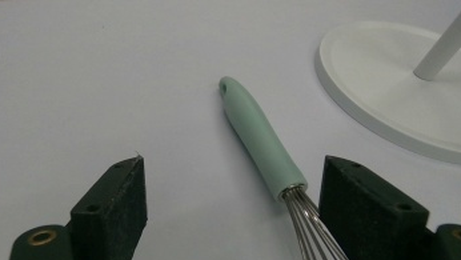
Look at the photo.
Operator: Please work out how wide the mint-green handle is. I need it in cm. Tell me briefly.
Robot: I'd estimate 2.1 cm.
